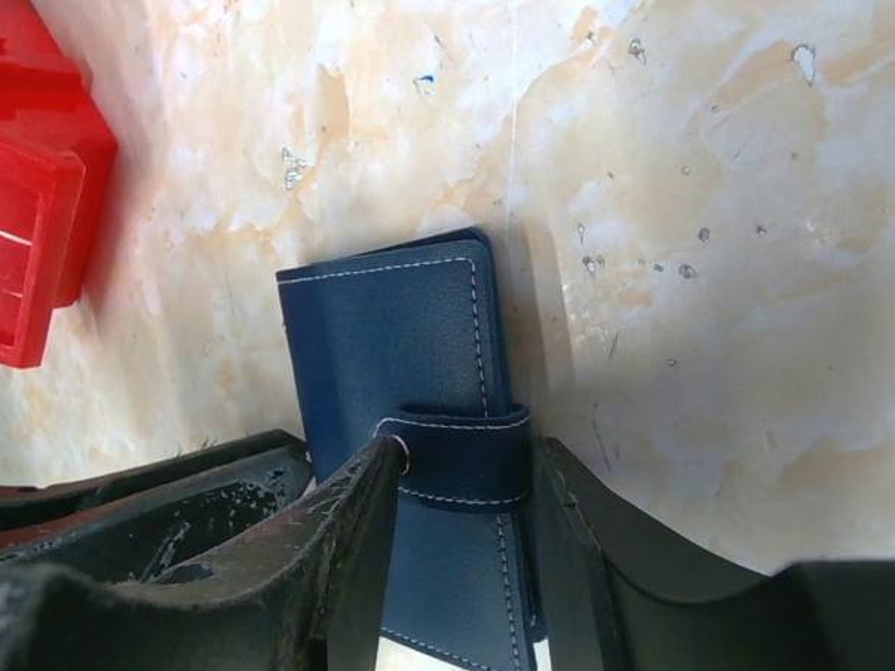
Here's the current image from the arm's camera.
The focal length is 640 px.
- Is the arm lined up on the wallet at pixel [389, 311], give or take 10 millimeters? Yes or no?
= no
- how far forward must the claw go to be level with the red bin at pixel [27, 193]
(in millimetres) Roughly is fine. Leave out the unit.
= 108
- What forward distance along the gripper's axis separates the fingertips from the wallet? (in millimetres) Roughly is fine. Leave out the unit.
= 27
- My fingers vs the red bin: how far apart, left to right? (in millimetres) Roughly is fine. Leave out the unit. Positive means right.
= -156
